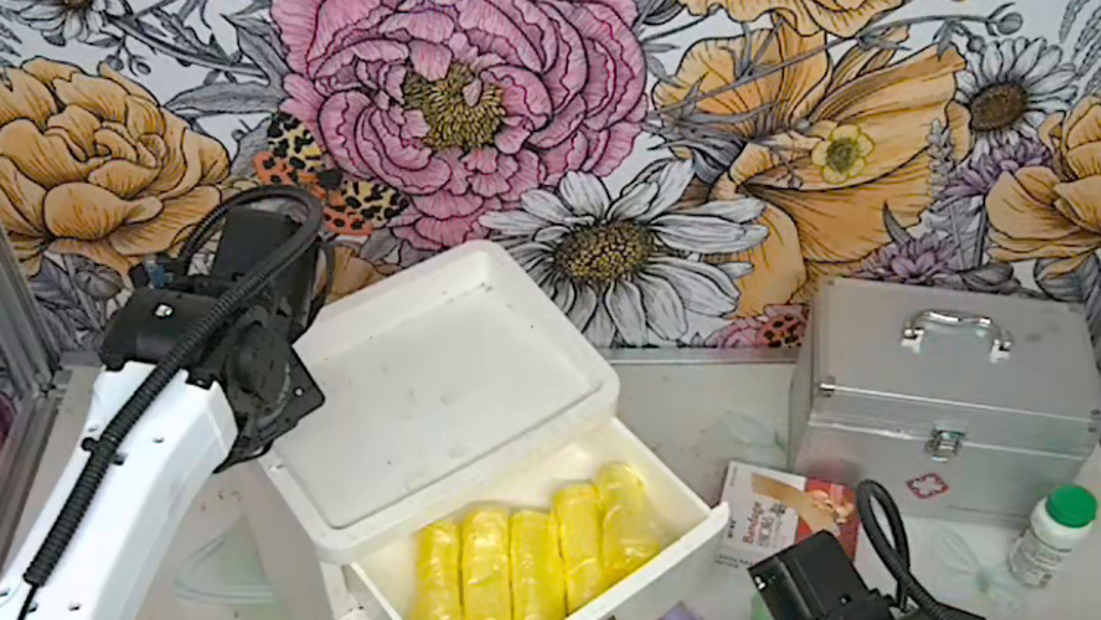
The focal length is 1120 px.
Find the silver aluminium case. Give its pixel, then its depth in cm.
(996, 397), 100.3 cm
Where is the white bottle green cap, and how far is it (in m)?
(1062, 519), 0.984 m
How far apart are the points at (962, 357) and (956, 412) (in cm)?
6.3
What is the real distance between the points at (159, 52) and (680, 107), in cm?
47.8
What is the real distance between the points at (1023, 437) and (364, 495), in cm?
61.1
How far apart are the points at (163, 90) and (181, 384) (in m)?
0.577
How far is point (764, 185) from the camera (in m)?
1.111
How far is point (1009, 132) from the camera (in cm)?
107.0
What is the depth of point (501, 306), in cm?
94.5
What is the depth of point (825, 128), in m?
1.062
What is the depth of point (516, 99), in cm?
103.4
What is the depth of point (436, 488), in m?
0.811
